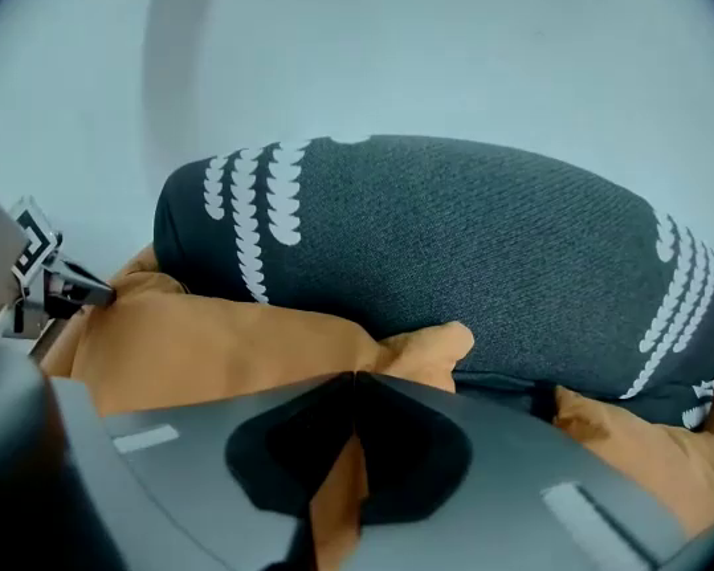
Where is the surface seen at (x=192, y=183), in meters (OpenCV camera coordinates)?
(-0.262, -0.159, 0.244)

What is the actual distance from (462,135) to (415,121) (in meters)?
0.051

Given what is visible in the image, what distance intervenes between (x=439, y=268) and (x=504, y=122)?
0.162 m

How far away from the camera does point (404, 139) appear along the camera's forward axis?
156 mm

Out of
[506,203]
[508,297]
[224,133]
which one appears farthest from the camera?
[224,133]

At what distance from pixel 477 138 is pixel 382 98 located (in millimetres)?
106

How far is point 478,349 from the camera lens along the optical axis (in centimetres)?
19.9

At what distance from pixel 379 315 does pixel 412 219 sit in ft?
0.353

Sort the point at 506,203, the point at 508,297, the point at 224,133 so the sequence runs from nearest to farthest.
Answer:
the point at 506,203
the point at 508,297
the point at 224,133

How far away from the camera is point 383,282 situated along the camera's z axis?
19.9 centimetres

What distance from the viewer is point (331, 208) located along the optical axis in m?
0.187

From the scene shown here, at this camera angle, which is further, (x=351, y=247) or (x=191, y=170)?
(x=191, y=170)

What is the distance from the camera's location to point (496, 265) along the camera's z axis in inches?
6.18

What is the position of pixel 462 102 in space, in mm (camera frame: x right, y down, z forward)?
(102, -175, 136)

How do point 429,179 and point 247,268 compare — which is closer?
point 429,179

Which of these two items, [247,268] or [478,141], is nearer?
[478,141]

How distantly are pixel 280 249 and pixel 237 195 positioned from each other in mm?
94

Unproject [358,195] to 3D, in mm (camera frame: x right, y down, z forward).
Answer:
(1, -83, 175)

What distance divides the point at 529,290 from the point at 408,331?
129 millimetres

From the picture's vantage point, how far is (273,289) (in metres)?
0.257

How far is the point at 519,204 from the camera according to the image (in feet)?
0.437

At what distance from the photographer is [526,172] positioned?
12.6cm

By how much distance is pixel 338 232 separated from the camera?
194 millimetres
